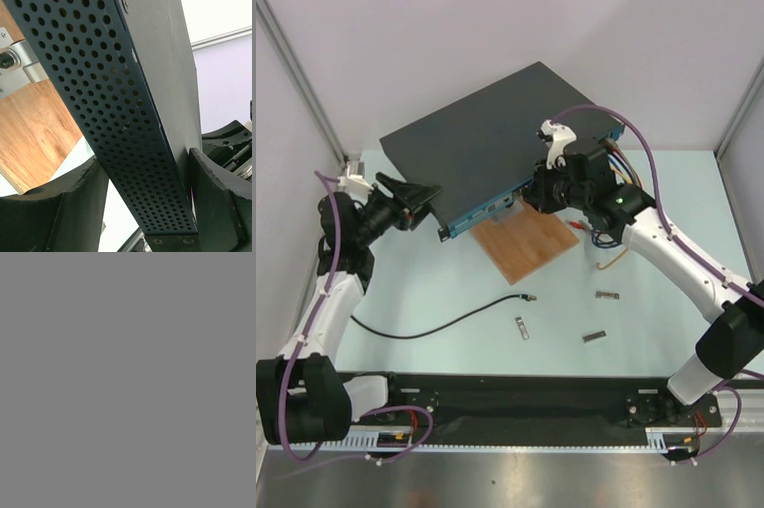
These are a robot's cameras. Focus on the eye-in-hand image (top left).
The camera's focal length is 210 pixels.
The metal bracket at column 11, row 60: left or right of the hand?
left
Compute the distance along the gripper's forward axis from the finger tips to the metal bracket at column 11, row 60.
20.0 centimetres
